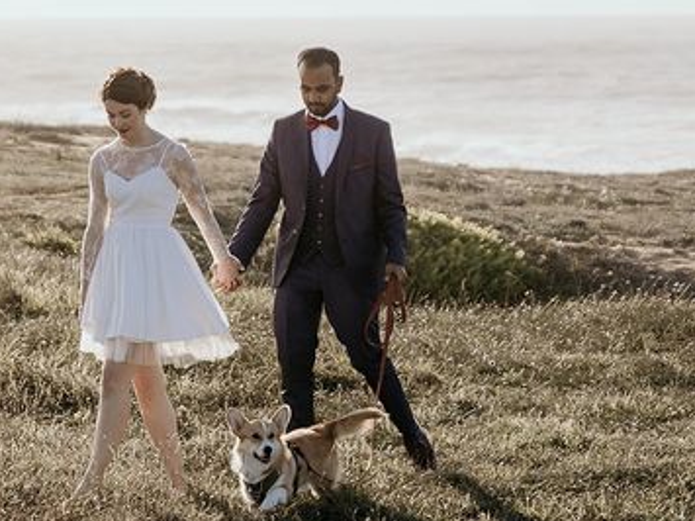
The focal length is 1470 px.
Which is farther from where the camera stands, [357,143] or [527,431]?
[527,431]

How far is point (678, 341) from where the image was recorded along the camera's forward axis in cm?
1461

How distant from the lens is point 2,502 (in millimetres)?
8329

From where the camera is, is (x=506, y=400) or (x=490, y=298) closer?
(x=506, y=400)

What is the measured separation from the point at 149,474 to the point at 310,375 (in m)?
1.19

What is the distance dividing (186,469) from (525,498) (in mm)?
2213

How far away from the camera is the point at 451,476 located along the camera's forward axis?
31.3 feet

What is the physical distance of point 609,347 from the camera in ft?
47.1

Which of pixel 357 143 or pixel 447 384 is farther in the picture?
pixel 447 384

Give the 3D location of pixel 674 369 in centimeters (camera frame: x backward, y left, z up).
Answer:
(-1354, -294, -98)

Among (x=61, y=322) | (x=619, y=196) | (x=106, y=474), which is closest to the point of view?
(x=106, y=474)

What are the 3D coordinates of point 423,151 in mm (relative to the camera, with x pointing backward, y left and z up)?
(-68755, -3543, 5057)

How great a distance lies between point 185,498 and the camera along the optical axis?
8.61m

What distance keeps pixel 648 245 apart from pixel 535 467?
1224 centimetres

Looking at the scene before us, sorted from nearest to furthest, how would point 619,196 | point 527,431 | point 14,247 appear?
point 527,431 → point 14,247 → point 619,196

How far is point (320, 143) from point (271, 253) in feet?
33.1

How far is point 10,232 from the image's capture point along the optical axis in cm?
1946

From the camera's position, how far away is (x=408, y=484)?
919 centimetres

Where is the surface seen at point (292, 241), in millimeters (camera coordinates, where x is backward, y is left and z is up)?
(-9130, 340, 115)

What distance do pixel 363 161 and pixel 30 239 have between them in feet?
34.2

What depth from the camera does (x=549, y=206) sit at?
26175mm

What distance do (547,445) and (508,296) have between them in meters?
7.66

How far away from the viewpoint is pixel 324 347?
1345 centimetres
